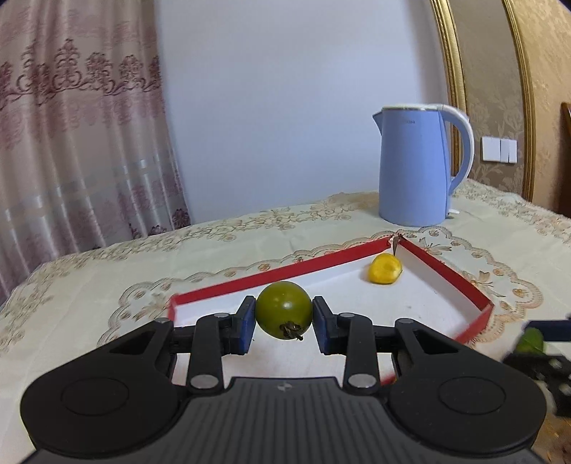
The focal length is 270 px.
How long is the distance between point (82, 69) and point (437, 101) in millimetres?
1338

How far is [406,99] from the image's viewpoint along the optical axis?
0.893m

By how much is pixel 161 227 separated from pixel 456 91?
1.379 m

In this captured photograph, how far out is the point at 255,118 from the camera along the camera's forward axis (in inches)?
45.14

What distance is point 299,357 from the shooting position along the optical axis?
0.236 m

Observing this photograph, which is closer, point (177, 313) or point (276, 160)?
point (177, 313)

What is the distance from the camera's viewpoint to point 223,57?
3.381 ft

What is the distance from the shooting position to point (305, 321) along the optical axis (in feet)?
0.428

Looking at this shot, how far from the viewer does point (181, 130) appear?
117.1 cm

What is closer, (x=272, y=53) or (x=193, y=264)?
(x=193, y=264)

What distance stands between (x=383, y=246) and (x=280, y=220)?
0.263m

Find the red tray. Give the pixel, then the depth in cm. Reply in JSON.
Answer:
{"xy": [452, 272], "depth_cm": 26.8}

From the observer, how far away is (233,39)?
0.997 meters

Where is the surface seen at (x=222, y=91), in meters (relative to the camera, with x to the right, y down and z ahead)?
(-0.288, -0.647, 1.098)

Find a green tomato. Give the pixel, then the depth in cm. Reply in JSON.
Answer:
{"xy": [283, 309], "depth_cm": 12.8}

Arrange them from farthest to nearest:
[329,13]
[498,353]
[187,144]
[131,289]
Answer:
[187,144]
[329,13]
[131,289]
[498,353]

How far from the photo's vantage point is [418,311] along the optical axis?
26.6cm

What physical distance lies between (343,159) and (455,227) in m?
0.830

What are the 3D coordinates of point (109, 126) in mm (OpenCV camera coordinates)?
(-711, -431, 855)
